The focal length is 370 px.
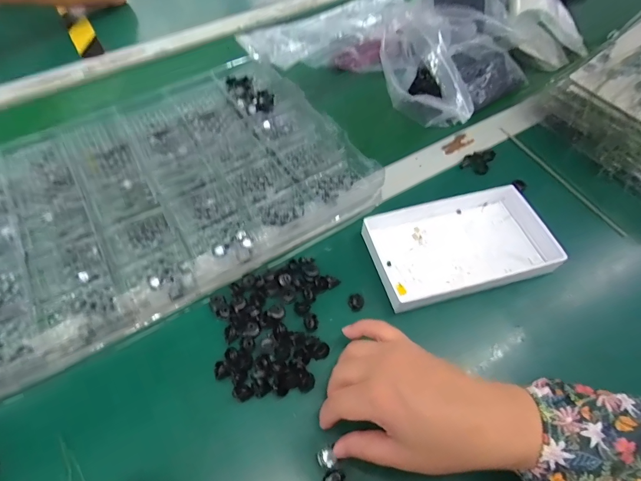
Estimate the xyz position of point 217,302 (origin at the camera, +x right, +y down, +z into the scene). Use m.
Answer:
(-0.102, 0.060, 0.355)

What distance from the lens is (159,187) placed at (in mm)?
413

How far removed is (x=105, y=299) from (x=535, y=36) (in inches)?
26.86

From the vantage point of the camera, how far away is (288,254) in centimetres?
38.2

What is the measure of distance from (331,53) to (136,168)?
34.3 cm

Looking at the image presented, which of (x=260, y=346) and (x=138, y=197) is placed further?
(x=138, y=197)

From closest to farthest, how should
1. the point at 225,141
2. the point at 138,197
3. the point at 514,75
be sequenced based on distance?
the point at 138,197 < the point at 225,141 < the point at 514,75

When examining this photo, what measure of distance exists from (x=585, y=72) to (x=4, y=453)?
27.92 inches

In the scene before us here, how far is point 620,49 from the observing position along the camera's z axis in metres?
0.448

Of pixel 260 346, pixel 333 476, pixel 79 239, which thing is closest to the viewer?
pixel 333 476

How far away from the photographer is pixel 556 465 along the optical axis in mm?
226

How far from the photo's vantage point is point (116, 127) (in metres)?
0.475

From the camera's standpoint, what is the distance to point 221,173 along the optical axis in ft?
1.415

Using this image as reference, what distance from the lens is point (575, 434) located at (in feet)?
0.750

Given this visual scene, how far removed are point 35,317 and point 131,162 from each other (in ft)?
0.716

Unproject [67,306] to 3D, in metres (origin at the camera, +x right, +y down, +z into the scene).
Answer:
(-0.237, 0.061, 0.334)

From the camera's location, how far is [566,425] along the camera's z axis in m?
0.233

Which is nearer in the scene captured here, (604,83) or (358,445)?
(358,445)

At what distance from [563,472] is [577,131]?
1.294ft

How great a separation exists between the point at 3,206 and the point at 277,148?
325mm

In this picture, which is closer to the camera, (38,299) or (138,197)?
(38,299)

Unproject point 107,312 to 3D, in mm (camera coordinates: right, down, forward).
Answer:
(-196, 66, 330)

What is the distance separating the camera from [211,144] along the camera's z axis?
0.470 meters
